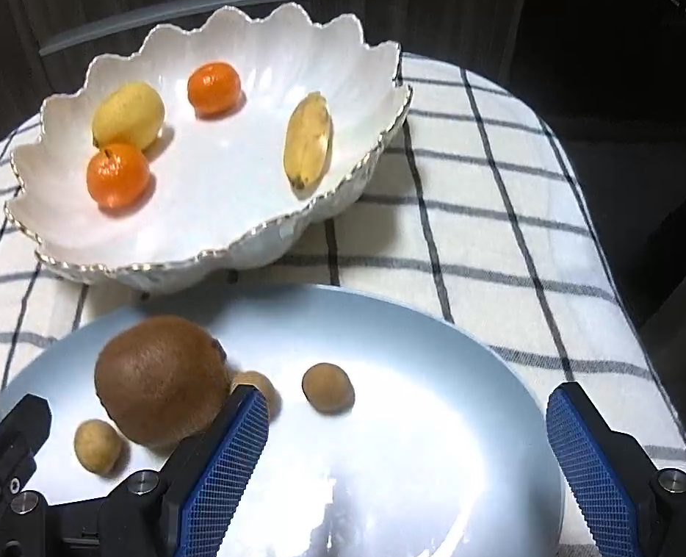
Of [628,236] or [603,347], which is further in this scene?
[628,236]

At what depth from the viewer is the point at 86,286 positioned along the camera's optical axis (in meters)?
0.275

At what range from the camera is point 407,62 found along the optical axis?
405mm

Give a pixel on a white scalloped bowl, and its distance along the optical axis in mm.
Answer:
[224, 203], 297 mm

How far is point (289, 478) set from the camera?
0.643ft

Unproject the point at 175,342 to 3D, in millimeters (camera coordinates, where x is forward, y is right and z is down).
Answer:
(188, -74, 28)

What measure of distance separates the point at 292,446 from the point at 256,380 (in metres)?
0.036

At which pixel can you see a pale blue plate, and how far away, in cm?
[437, 423], 20.4 cm

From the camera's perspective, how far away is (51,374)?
0.706 ft

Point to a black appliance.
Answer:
(657, 70)

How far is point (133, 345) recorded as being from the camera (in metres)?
0.183

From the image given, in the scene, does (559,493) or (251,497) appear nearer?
(559,493)

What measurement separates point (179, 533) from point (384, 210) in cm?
24.8

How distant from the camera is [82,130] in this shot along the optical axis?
0.314 meters

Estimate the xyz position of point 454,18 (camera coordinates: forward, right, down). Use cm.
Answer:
(76.8, 20.5, -51.3)

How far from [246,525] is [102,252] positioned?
19.1cm

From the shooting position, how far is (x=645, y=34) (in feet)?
1.320

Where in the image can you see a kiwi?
(158,379)

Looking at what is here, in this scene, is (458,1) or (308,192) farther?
(458,1)

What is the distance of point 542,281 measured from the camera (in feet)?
0.832

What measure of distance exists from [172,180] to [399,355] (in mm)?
211
